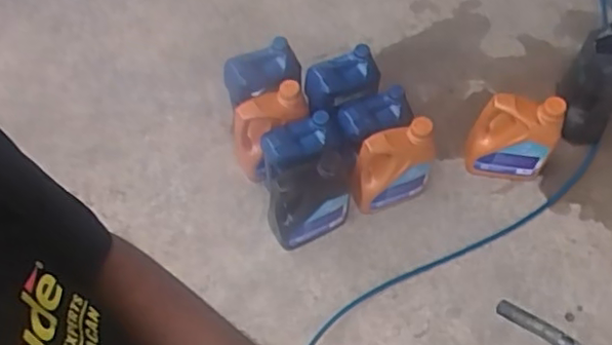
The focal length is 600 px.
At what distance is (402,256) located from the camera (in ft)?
5.230

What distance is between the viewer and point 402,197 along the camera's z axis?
1.633 meters

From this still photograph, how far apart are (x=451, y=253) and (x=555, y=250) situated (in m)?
0.283

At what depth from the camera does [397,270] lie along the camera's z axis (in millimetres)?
1581

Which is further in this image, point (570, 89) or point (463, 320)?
point (570, 89)

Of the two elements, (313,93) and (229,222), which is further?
(229,222)

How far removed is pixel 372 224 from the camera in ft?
5.369

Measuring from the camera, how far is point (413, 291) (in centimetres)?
155.7

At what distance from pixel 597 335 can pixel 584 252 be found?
9.64 inches

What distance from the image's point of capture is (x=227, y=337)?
0.461 metres

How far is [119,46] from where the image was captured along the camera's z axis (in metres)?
2.018

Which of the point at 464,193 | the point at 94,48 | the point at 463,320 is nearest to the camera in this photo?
the point at 463,320

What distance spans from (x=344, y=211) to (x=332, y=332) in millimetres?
320

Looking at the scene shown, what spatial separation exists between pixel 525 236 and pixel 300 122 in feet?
2.264

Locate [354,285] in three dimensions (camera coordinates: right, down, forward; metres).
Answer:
(0.126, 0.297, 1.574)

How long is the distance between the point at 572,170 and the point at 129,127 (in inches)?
52.73

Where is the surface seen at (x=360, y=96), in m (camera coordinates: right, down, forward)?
(0.143, -0.202, 1.590)

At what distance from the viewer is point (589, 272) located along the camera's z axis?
62.46 inches

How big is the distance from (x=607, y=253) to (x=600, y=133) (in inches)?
13.15

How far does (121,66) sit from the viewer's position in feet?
6.541

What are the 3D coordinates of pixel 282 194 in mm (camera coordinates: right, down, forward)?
(-56, 52, 1424)

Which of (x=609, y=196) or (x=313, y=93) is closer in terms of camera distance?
(x=313, y=93)

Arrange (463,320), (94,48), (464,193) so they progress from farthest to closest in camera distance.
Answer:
1. (94,48)
2. (464,193)
3. (463,320)
